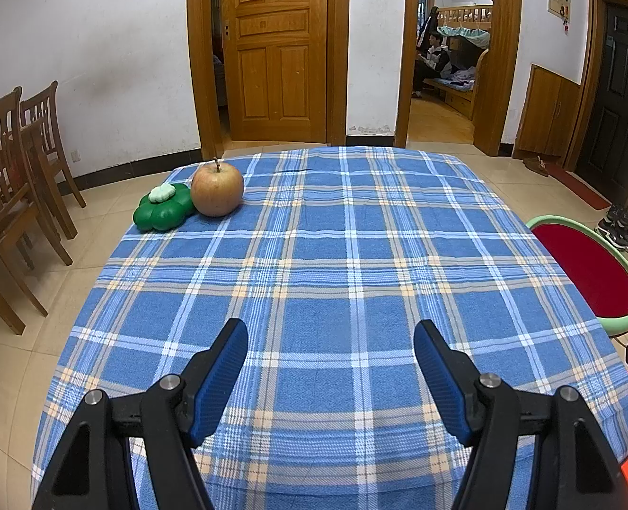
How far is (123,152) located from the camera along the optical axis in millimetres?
1681

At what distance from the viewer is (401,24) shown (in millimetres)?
1335

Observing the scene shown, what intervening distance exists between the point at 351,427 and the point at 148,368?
15.9 centimetres

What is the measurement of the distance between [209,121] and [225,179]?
169.4 centimetres

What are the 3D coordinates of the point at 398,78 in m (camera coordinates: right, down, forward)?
(0.533, -1.150, 1.590)

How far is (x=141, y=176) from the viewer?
1823mm

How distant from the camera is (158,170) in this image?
181.9 cm

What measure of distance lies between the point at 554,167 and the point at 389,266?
2.85 metres

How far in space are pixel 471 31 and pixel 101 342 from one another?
4630 mm

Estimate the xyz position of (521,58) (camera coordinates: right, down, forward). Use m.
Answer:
(1.566, -1.513, 1.419)

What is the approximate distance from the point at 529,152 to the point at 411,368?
8.997 feet

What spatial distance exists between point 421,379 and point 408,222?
19.8cm

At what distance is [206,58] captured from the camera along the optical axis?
4.773 feet

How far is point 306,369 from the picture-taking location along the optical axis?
0.20 m

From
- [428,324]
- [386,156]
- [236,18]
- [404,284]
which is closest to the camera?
[428,324]

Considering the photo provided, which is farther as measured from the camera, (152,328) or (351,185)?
(351,185)

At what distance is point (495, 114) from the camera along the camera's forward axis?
5.993 feet

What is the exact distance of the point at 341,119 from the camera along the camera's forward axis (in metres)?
1.77

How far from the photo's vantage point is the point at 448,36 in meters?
3.18

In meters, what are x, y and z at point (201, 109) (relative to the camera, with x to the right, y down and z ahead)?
(-0.740, -0.928, 1.608)

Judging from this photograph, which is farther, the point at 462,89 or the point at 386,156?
the point at 462,89

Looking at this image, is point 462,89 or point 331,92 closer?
point 331,92

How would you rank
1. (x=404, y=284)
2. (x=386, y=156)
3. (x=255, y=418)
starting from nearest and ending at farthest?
(x=255, y=418) < (x=404, y=284) < (x=386, y=156)
